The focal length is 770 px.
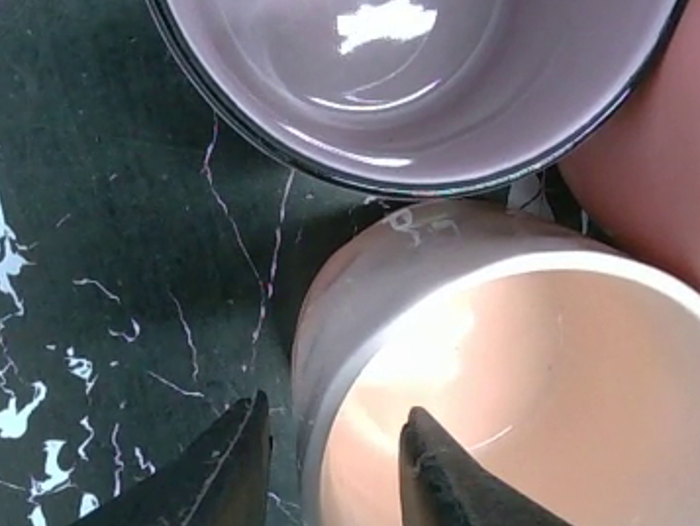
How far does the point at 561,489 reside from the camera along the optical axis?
0.184 metres

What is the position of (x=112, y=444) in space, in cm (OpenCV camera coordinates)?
(-6.9, 5.3, 22.0)

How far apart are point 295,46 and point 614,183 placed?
0.301 ft

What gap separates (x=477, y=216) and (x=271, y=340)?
7.2cm

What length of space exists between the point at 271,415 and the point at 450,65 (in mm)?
109

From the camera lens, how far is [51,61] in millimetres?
196

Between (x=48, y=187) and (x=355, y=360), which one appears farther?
(x=48, y=187)

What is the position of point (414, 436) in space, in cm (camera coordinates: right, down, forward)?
(1.0, 2.8, 12.0)

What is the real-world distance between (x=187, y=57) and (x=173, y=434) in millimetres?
134

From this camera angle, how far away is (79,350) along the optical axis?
213mm

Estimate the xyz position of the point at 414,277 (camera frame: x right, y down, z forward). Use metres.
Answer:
(0.012, 0.003, 0.140)

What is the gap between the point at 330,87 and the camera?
0.205 meters

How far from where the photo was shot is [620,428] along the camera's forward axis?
176 millimetres

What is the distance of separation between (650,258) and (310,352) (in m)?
0.071

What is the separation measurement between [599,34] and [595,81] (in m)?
0.012

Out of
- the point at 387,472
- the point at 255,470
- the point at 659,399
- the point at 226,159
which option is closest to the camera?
the point at 255,470

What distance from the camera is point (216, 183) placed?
0.680 feet

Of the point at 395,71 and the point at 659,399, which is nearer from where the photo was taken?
the point at 659,399

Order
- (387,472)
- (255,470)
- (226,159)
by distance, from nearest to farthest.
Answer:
(255,470), (387,472), (226,159)

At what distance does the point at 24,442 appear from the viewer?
21.7cm

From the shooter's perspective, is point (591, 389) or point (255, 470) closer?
point (255, 470)

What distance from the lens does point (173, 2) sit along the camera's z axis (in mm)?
116

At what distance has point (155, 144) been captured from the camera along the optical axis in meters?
0.204
